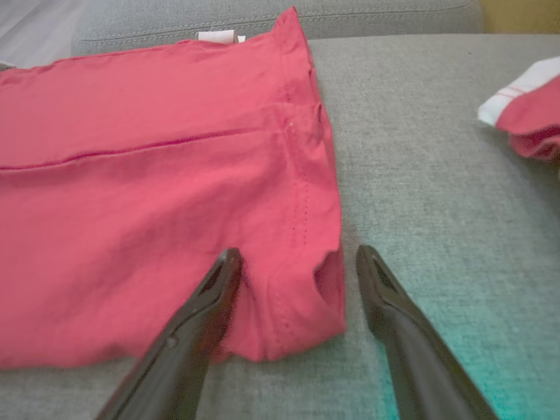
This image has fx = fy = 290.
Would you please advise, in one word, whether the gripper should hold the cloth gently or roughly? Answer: Gently
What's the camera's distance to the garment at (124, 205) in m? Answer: 0.114 m
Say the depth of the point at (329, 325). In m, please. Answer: 0.075 m
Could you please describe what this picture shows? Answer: A gripper's two dark fingers are at the edge of a folded reddish-pink cloth lying on a grey padded surface, with part of a red and white item at the right.
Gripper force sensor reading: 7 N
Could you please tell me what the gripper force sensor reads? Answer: 7 N
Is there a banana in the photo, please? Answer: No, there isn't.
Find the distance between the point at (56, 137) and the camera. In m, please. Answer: 0.152 m
